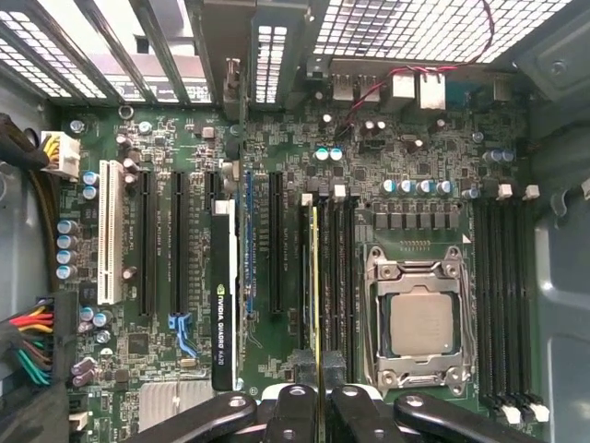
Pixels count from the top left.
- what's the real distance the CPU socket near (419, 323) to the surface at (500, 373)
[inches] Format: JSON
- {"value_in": 2.8}
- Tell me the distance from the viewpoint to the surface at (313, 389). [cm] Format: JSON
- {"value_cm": 12.4}
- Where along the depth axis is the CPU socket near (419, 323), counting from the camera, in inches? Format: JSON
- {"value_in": 9.5}
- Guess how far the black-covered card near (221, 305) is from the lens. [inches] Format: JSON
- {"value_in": 6.6}
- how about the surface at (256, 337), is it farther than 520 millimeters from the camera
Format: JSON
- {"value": false}
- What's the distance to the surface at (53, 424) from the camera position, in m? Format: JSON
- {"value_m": 0.183}
